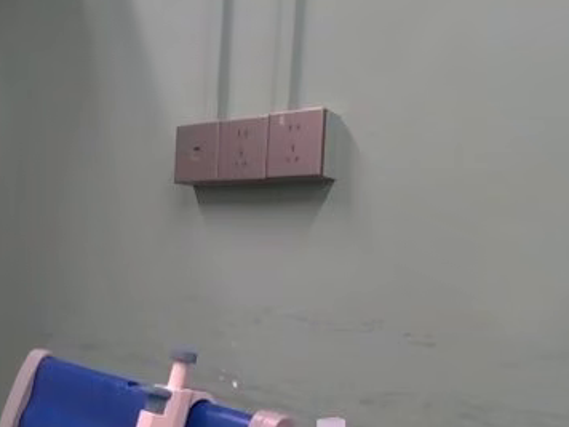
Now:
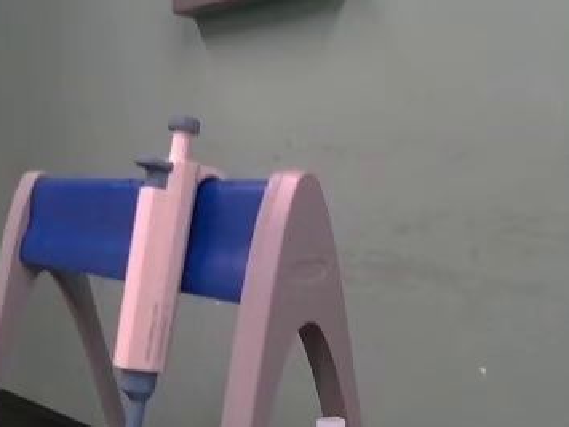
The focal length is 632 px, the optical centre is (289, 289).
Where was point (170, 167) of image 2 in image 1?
[168, 395]
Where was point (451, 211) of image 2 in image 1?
[411, 393]
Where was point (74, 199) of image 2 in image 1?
[76, 387]
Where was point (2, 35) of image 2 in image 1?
[12, 170]
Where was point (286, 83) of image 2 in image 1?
[271, 257]
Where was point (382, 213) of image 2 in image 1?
[349, 386]
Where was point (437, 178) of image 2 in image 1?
[400, 361]
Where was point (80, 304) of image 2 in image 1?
out of view
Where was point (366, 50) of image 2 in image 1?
[344, 240]
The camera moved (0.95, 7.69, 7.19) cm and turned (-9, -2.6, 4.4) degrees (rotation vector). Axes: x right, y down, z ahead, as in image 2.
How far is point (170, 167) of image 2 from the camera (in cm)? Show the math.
Same point in image 1: (168, 395)
Lens distortion: small
Without the rotation = (168, 395) rotated by (9, 2.6, -4.4) degrees = (204, 302)
Shift in y = 302 - 167 = 135 px
Pixels from centre = 302 - 289 = 13 px
Depth = (focal length * move down - pixels from centre * move ahead) / shift = (632 * 7.69 - 13 * 7.19) / 135 = (4860.08 - 93.47) / 135 = 4766.61 / 135 = 35.3 cm
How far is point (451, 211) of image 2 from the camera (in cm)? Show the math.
Same point in image 1: (411, 393)
Lens distortion: small
Without the rotation = (411, 393) rotated by (9, 2.6, -4.4) degrees = (443, 283)
Shift in y = 283 - 211 = 72 px
Pixels from centre = 283 - 289 = -6 px
Depth = (focal length * move down - pixels from centre * move ahead) / shift = (632 * 7.69 - (-6) * 7.19) / 72 = (4860.08 - (-43.14)) / 72 = 4903.22 / 72 = 68.1 cm
